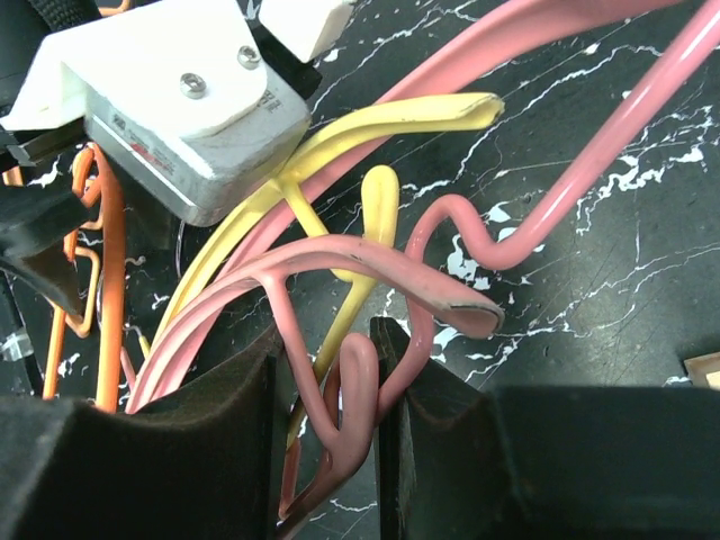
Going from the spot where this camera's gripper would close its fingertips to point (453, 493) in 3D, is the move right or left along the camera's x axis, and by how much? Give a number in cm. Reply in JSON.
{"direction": "right", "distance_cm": 1.7}

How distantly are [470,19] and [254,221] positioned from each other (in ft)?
0.483

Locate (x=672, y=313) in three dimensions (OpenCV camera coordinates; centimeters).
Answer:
(13.4, 1.7, 18.9)

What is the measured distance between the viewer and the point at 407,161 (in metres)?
0.227

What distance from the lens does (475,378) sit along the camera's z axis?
8.61 inches

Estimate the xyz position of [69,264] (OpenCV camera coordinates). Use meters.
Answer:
(-0.123, -0.004, 0.185)

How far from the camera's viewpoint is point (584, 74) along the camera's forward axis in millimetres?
197

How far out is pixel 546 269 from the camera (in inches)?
8.10

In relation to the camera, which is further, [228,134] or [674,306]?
[674,306]

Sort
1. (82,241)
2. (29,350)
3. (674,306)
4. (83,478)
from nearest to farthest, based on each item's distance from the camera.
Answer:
(83,478)
(674,306)
(82,241)
(29,350)

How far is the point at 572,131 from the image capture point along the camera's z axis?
0.200 m

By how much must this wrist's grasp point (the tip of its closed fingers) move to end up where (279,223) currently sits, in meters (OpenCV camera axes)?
(-0.021, -0.035, 0.011)

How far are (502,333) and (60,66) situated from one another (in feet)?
0.637

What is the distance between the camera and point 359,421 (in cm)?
9.5

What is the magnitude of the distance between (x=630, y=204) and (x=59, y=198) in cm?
21.8

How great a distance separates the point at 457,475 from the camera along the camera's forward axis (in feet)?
0.136

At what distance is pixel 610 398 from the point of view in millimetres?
33

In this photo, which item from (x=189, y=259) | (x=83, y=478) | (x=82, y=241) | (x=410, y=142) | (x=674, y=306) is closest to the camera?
(x=83, y=478)

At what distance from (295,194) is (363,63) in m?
0.131

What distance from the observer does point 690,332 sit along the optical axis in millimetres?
187

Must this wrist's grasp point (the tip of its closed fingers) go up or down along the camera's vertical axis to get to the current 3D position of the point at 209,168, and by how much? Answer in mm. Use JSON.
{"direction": "up", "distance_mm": 41}

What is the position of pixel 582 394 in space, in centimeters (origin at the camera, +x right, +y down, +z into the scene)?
(1.7, 0.9, 3.4)

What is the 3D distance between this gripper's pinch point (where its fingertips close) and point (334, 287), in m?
0.095

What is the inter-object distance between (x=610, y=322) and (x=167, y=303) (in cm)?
25.3

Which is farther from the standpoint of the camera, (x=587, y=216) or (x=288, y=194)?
(x=587, y=216)

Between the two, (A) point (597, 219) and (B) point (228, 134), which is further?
(A) point (597, 219)

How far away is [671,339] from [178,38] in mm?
214
